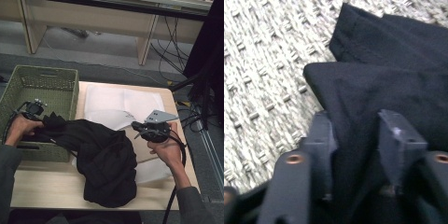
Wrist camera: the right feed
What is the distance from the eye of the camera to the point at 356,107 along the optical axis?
0.097 m

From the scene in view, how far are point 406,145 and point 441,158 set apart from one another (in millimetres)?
13

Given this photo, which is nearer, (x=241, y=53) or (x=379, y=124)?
(x=379, y=124)

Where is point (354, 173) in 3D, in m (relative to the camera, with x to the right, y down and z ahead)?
(0.008, 0.027, 0.089)

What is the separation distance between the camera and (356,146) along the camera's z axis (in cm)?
9.1

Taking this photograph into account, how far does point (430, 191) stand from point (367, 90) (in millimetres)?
52

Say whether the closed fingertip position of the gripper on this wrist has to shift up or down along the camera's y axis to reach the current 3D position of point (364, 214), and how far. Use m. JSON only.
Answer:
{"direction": "down", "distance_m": 0.037}

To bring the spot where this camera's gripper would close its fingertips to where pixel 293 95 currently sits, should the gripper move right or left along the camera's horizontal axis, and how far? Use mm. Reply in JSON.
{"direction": "left", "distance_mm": 37}

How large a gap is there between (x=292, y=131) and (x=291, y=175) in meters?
0.056

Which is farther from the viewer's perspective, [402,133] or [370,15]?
[370,15]

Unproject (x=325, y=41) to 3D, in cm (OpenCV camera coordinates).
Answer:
(-0.6, -4.3, 12.3)

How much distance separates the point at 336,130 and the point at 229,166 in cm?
6.6

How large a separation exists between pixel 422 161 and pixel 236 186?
0.095m

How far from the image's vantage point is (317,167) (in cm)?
7.2

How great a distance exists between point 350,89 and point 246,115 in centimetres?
6.3

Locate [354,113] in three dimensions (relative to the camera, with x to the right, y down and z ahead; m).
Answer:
(0.009, 0.001, 0.096)

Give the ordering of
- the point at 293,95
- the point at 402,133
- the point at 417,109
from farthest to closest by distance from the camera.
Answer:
the point at 293,95, the point at 417,109, the point at 402,133

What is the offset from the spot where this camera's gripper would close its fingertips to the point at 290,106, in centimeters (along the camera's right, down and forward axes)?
(-3.8, -1.1, 0.6)

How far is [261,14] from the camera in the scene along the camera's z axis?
13.3 cm

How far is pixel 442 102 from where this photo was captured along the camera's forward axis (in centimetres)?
9.8

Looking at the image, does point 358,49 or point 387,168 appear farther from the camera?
point 358,49

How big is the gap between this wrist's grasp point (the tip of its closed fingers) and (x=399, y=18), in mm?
65

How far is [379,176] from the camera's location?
0.089 m

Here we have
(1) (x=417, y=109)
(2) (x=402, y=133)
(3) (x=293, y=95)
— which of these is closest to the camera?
(2) (x=402, y=133)

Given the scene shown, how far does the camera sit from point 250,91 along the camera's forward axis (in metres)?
0.121

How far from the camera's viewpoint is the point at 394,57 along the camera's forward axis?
10.6 centimetres

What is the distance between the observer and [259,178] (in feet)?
0.360
